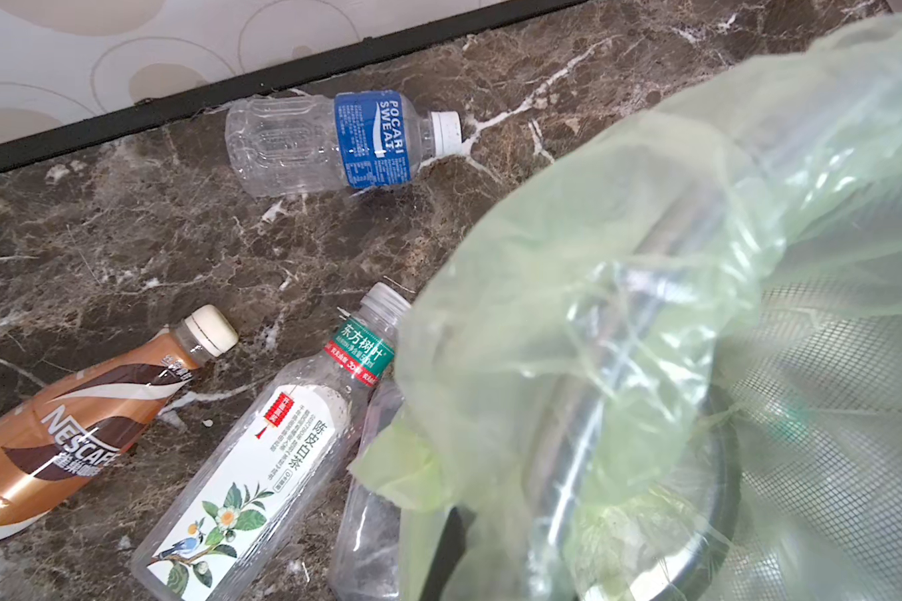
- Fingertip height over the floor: 25.2 cm
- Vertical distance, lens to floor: 35.4 cm
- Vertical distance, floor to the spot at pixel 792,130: 28.4 cm
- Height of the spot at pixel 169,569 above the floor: 6.3 cm
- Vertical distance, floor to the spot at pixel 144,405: 3.6 cm
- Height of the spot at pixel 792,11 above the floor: 0.0 cm
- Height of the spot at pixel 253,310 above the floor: 0.0 cm
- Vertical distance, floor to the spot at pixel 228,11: 3.6 cm
